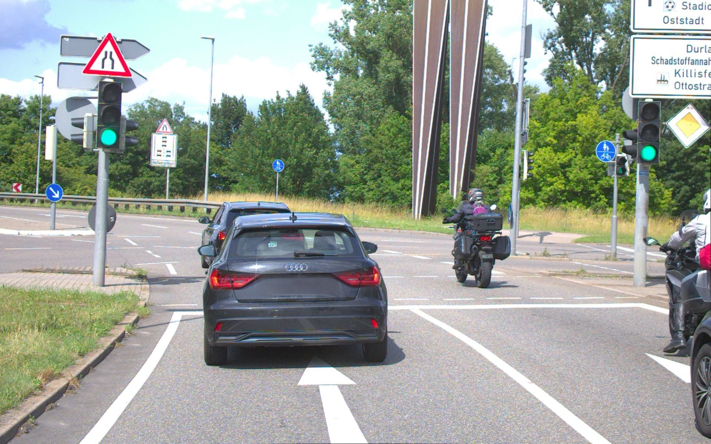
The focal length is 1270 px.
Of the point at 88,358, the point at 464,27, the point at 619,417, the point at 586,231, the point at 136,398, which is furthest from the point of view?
the point at 464,27

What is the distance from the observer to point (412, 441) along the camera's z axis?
26.7 ft

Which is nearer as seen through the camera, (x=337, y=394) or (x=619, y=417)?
(x=619, y=417)

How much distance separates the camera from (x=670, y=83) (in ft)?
73.8

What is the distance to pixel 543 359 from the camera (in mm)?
12225

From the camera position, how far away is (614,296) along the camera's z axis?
19.8m

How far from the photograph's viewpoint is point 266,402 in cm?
970

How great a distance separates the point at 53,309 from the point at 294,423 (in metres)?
7.53

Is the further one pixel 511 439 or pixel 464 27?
pixel 464 27

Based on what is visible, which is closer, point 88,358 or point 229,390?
point 229,390

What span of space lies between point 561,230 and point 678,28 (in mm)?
32261

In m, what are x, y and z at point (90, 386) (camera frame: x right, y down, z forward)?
(-2.20, 1.40, 10.62)

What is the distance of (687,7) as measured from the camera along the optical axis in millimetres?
22504

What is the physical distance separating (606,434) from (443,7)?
187 ft

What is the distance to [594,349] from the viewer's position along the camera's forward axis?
13.2 metres

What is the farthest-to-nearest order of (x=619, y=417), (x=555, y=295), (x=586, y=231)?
(x=586, y=231) > (x=555, y=295) > (x=619, y=417)

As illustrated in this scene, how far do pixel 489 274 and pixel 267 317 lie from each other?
35.9 feet

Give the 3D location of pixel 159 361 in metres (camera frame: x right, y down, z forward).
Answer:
(-1.88, 1.38, 12.29)

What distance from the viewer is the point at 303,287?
11.3 meters

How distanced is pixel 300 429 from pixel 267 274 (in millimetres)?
2710

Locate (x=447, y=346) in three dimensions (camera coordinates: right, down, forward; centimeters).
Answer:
(99, 134, 1323)

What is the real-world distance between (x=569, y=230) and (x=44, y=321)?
140ft

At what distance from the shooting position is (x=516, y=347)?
1318 cm
